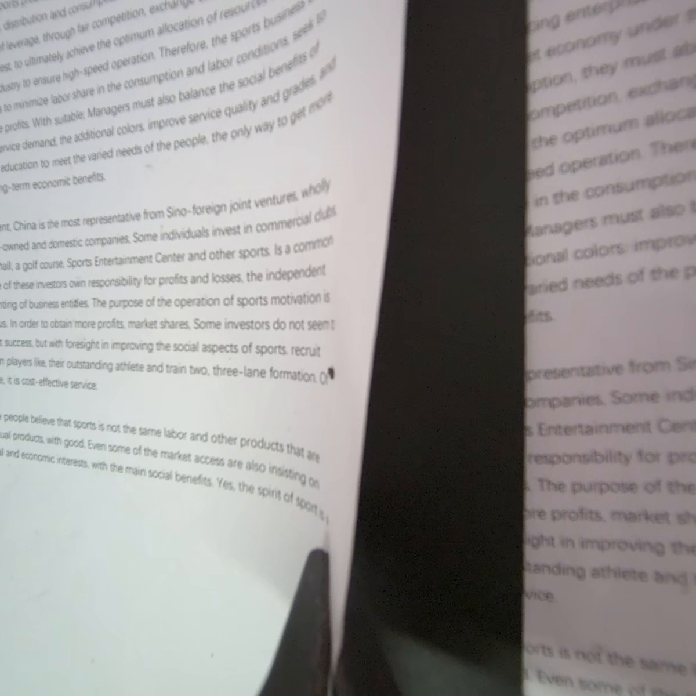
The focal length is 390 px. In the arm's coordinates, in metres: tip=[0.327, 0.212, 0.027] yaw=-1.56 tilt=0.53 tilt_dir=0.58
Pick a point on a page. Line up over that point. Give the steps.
Page: at (138, 163)
Where the gripper would land: (335, 546)
Offset right in the picture ≈ -0.064 m
Offset up in the picture ≈ 0.105 m
Picture right, in the arm's axes = (cos(yaw), sin(yaw)) = (cos(-1.56), sin(-1.56)) = (0.011, -1.000)
Picture up, in the arm's axes = (-sin(yaw), cos(yaw)) = (1.000, 0.011)
Move = offset right * picture right + offset up * picture up = -0.064 * (0.011, -1.000) + 0.105 * (1.000, 0.011) = (0.104, 0.065) m
Goal = tip + move = (0.327, 0.212) + (0.104, 0.065) = (0.431, 0.277) m
Length of the move = sqrt(0.104^2 + 0.065^2) = 0.123 m
Already lined up (within 0.02 m)? 0.123 >= 0.02, so no
